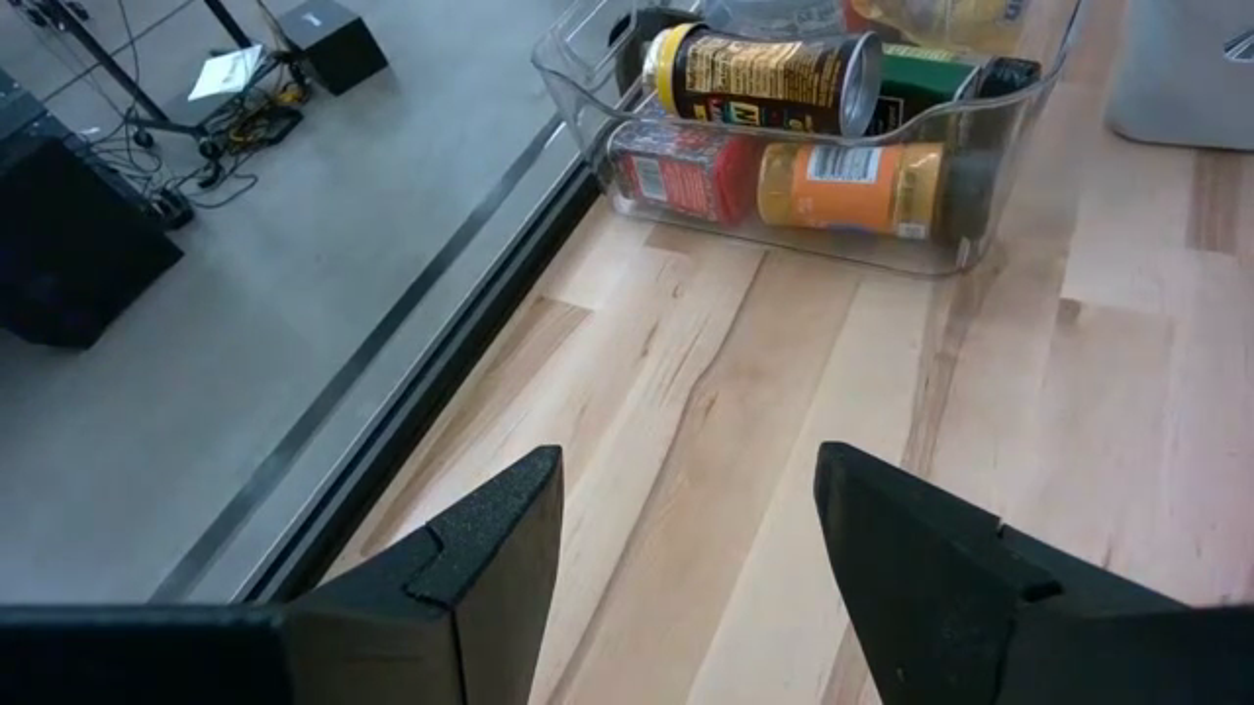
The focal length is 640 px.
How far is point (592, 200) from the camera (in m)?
0.424
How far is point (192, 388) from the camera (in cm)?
182.4
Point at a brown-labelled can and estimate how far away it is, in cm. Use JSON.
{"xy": [798, 87], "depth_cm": 30.2}
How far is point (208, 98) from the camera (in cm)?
269.4
